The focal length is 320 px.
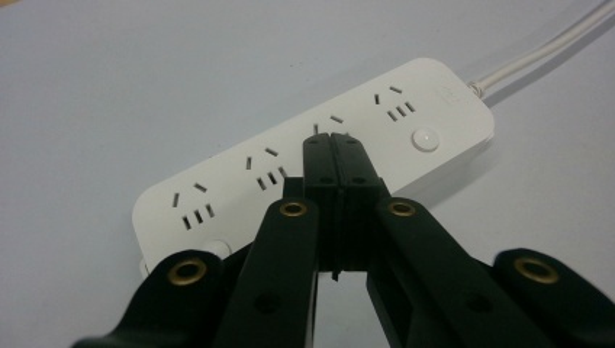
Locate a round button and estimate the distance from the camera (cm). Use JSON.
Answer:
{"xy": [425, 138], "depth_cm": 17.3}

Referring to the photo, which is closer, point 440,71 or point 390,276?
point 390,276

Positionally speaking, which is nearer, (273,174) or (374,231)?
(374,231)

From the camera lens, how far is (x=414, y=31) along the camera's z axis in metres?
0.259

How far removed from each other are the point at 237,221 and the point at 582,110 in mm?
248

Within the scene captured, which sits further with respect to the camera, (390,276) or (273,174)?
(273,174)

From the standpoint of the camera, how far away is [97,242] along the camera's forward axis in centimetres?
18.5

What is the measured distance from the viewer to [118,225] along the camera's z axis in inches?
7.47

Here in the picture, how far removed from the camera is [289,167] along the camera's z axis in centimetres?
16.9

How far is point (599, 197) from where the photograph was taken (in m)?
0.193

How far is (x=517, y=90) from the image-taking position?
23.0 centimetres

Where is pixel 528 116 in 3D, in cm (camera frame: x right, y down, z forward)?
(15.5, -4.1, 22.0)

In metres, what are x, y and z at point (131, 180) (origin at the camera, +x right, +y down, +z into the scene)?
(-0.114, 0.004, 0.202)

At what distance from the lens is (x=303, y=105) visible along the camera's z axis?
0.741 ft

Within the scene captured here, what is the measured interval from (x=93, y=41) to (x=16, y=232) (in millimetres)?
162

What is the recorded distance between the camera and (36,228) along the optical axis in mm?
190

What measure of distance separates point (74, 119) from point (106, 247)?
104 mm

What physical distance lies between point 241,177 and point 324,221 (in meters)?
0.090

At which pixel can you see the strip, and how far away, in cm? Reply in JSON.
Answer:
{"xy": [406, 123], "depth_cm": 17.9}
